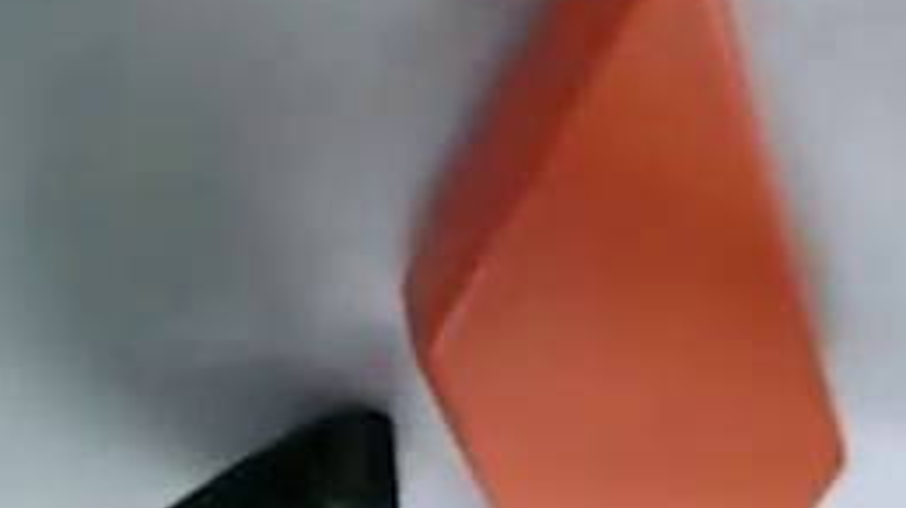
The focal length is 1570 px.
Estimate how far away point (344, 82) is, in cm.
11.3
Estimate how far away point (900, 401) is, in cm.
14.1
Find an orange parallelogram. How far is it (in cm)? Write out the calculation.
Position in the image: (620, 303)
Edge pixels: (414, 353), (799, 247)
Span in pixels = sqrt((799 - 414)^2 + (353 - 247)^2) = 399 px
Real span ≈ 3.1 cm
Distance = focal length * real span / span in pixels = 1570 * 3.1 / 399 = 12.2 cm
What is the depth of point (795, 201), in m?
0.13
